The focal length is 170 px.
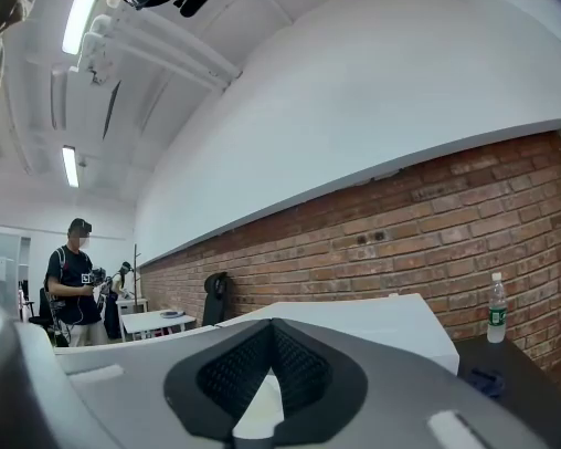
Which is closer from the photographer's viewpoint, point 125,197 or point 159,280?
point 159,280

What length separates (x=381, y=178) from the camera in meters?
0.626

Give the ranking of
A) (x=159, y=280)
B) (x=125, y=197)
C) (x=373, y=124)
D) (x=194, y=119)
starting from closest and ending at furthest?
(x=373, y=124) → (x=194, y=119) → (x=159, y=280) → (x=125, y=197)

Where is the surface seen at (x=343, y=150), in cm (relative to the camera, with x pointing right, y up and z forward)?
(24.8, 29.0, 61.2)

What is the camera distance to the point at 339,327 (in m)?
0.258

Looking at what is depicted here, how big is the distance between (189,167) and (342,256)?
156.4 cm

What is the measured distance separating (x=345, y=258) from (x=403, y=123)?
22.59 inches

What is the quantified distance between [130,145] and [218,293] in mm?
2944

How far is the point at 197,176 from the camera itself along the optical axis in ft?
4.353

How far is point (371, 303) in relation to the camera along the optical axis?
365 millimetres

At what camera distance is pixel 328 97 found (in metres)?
0.680

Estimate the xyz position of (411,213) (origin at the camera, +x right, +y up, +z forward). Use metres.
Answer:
(0.497, 0.048, 0.547)

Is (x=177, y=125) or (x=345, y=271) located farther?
(x=177, y=125)

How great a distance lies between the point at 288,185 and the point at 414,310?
0.639 metres

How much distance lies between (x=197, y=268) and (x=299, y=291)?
3.484 feet

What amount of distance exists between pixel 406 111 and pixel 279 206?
0.666 metres

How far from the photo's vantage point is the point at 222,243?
46.97 inches

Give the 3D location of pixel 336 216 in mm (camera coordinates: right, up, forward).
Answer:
(249, 39, 726)

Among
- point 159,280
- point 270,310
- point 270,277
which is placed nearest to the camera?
point 270,310

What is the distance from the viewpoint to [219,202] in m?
1.053

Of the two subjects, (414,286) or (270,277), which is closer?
(414,286)

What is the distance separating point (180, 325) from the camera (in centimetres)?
119.7

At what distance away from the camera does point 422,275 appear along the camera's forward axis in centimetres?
48.9
